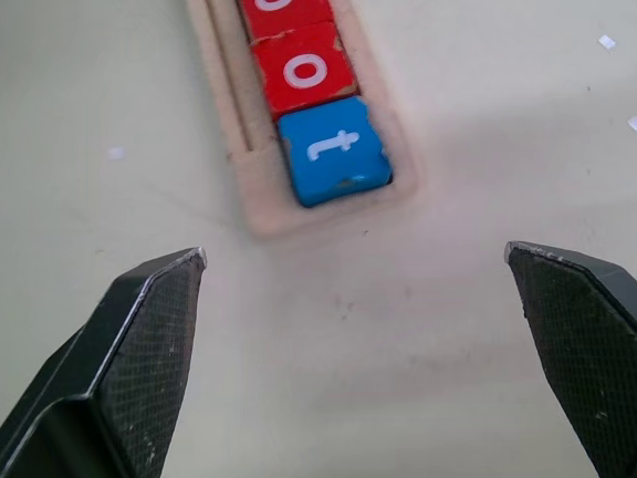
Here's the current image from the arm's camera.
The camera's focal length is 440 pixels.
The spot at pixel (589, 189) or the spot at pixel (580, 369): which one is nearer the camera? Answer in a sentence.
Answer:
Between the spot at pixel (589, 189) and the spot at pixel (580, 369), the one that comes first in depth is the spot at pixel (580, 369).
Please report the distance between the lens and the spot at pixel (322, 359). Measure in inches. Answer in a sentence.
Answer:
Relative to the camera, the spot at pixel (322, 359) sits at a depth of 5.2 in.
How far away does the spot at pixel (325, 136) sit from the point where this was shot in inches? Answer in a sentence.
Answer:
The depth at the spot at pixel (325, 136) is 5.8 in.
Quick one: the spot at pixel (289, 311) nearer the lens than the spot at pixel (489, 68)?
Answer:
yes
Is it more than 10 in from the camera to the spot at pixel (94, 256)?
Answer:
no
